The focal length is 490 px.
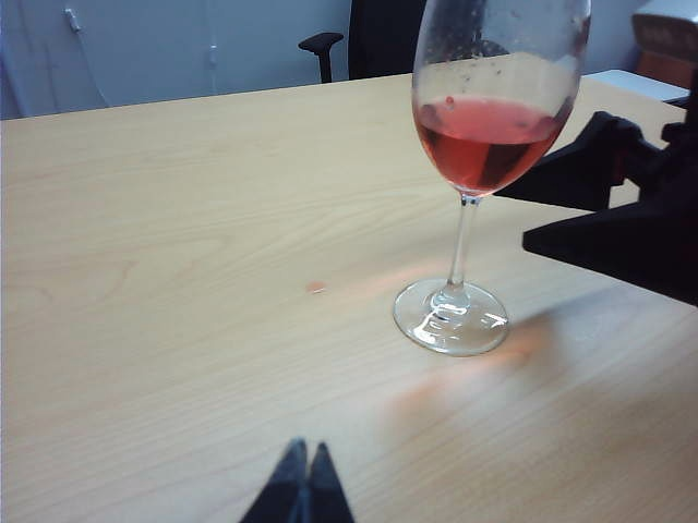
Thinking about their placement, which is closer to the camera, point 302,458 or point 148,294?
point 302,458

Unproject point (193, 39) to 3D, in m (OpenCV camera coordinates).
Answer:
(-0.572, -0.776, 1.729)

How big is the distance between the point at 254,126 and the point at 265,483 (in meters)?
0.478

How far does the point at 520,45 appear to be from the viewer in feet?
0.599

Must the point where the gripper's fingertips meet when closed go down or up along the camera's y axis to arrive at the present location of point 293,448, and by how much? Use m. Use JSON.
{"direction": "down", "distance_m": 0.054}

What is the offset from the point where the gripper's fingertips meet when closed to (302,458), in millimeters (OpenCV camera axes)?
(-18, 57, 145)

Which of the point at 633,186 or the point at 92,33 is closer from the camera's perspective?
the point at 633,186

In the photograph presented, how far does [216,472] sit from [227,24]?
6.017 ft

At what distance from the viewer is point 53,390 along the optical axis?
26.9 cm

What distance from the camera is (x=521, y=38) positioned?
0.595 feet

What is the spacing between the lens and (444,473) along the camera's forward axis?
0.236 m

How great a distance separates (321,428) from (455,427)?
69 mm

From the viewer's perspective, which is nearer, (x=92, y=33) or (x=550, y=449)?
(x=550, y=449)

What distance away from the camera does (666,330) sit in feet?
1.063

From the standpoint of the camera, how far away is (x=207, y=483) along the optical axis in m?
0.228

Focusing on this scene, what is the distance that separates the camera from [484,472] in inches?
9.32

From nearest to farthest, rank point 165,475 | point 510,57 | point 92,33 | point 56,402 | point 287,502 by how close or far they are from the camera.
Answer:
point 287,502 → point 510,57 → point 165,475 → point 56,402 → point 92,33

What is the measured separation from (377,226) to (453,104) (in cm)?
22.7

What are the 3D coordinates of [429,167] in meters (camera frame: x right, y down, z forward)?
(0.076, -0.103, 0.532)

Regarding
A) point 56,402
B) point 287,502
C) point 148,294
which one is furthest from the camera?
point 148,294

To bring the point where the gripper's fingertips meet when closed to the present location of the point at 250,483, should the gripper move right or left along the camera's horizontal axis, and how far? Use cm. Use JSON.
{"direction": "left", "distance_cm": 4.0}

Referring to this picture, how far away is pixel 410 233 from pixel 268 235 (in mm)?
118

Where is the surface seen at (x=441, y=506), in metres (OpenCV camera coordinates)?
(0.037, 0.109, 0.222)

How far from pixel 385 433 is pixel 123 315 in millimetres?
186

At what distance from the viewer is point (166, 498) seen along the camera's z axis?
222mm

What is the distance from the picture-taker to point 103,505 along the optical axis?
0.218 m

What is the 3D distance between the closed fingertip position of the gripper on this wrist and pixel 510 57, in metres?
0.160
